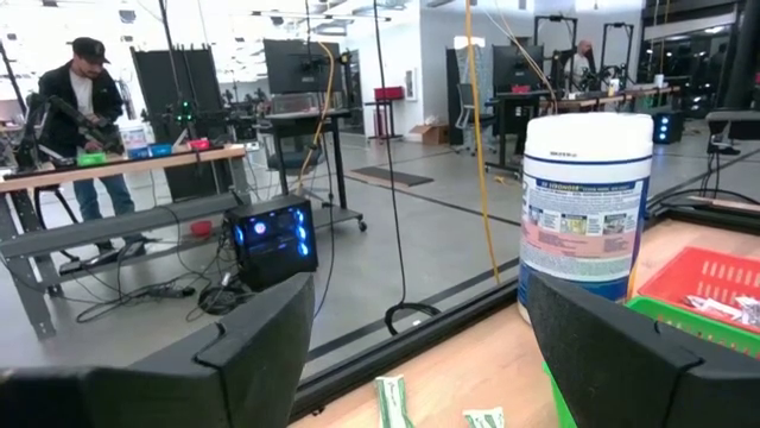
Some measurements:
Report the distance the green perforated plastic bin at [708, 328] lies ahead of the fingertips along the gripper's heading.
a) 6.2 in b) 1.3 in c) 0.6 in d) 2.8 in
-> a)
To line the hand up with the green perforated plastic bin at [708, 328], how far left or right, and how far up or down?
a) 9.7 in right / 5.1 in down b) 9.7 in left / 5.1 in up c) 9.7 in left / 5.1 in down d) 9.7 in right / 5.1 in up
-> a)
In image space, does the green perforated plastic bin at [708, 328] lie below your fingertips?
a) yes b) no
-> a)
